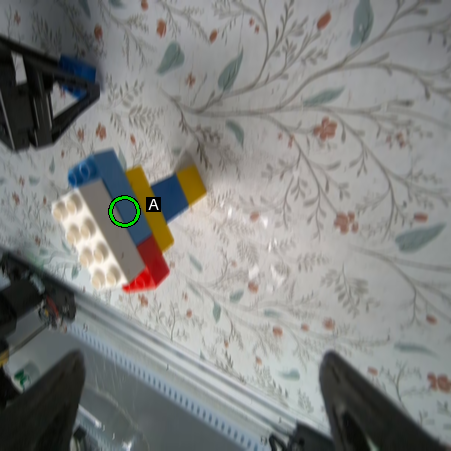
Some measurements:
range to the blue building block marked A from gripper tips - 4.4 inches
